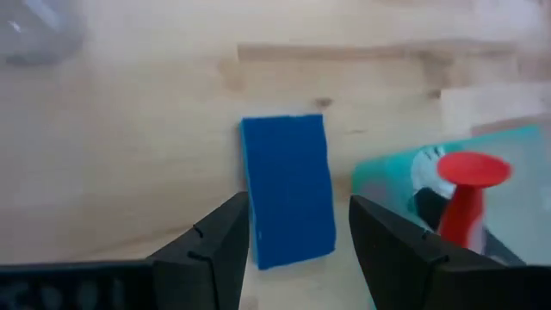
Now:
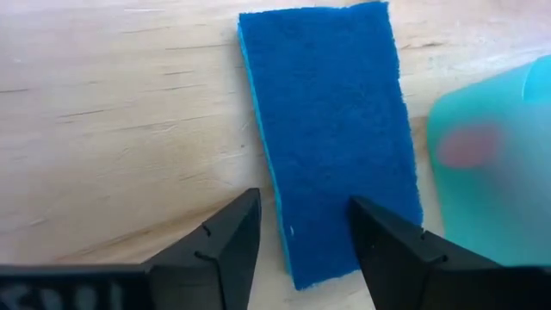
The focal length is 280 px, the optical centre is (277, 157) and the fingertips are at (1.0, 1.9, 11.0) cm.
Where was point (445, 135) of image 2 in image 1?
[361, 185]
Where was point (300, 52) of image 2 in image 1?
[275, 138]
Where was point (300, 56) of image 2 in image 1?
[275, 140]
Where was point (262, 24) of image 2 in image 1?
[255, 124]
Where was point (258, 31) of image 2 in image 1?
[253, 128]
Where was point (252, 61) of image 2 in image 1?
[248, 145]
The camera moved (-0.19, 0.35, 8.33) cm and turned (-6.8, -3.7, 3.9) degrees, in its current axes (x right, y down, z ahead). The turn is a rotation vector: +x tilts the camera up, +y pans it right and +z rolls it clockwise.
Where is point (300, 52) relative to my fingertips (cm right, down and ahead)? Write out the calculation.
Same point in image 1: (275, 138)
Lens distortion: small
Without the rotation = (275, 138) rotated by (6.8, 3.7, -3.9) degrees = (291, 104)
Disparity in y = 104 − 52 = 52 px
Pixels from centre = 104 − 157 = -53 px
Depth = (focal length × move down − pixels from centre × move ahead) / disparity = (280 × 0.35 − (-53) × 8.33) / 52 = (98 − (-441.49)) / 52 = 539.49 / 52 = 10.4 cm
Right of the camera = (x − centre x) × depth / focal length = (300 − 277) × 10.4 / 280 = 0.9 cm
Down from the camera = (y − centre y) × depth / focal length = (52 − 157) × 10.4 / 280 = -3.9 cm
Offset = (right, down, depth) − fingertips = (0.9, -3.9, 10.4) − (1.0, 1.9, 11.0) = (-0.1, -5.8, -0.6) cm
Would the fingertips close on that exact spot? no
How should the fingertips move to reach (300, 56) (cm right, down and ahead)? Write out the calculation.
Same point in image 1: (275, 140)
Lens distortion: small
Without the rotation = (275, 140) rotated by (6.8, 3.7, -3.9) degrees = (291, 106)
Disparity in y = 106 − 56 = 50 px
Pixels from centre = 106 − 157 = -51 px
Depth = (focal length × move down − pixels from centre × move ahead) / disparity = (280 × 0.35 − (-51) × 8.33) / 50 = (98 − (-424.83)) / 50 = 522.83 / 50 = 10.5 cm
Right of the camera = (x − centre x) × depth / focal length = (300 − 277) × 10.5 / 280 = 0.9 cm
Down from the camera = (y − centre y) × depth / focal length = (56 − 157) × 10.5 / 280 = -3.8 cm
Offset = (right, down, depth) − fingertips = (0.9, -3.8, 10.5) − (1.0, 1.9, 11.0) = (-0.1, -5.7, -0.5) cm
Would the fingertips close on that exact spot? no
